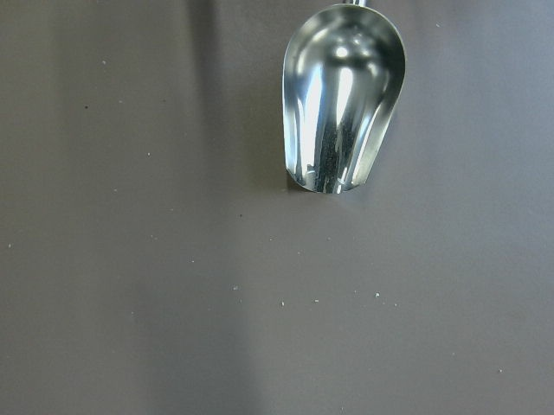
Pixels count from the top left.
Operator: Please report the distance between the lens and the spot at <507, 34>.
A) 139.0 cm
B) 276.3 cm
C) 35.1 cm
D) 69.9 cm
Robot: C
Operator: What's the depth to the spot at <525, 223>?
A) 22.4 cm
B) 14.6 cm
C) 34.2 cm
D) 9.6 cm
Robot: C
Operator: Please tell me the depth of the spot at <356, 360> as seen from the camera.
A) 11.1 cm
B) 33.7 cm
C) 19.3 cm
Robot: B
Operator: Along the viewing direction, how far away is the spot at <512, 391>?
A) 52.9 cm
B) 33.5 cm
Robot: B
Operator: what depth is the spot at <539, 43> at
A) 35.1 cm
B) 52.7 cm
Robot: A
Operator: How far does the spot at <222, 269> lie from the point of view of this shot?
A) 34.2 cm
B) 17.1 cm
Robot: A
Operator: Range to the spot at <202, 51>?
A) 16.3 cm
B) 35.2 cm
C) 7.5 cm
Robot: B
